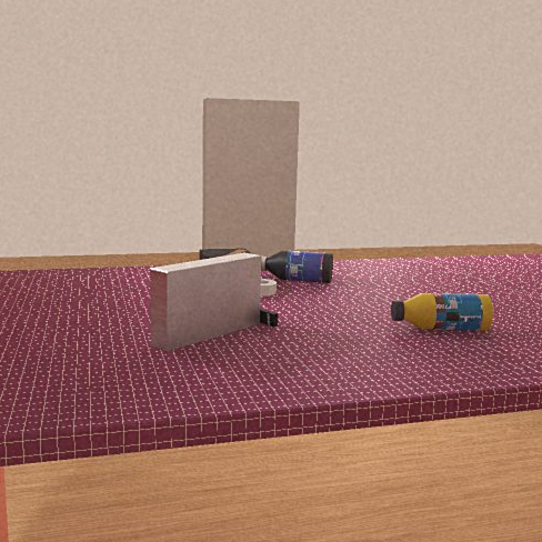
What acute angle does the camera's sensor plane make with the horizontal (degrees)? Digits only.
79
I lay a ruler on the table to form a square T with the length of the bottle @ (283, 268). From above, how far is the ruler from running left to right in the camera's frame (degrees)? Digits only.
77
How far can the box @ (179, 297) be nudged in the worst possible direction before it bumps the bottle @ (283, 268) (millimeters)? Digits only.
285
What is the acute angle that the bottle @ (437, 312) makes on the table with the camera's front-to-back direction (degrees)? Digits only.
87
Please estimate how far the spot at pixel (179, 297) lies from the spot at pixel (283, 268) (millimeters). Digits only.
448
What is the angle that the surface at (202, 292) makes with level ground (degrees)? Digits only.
90
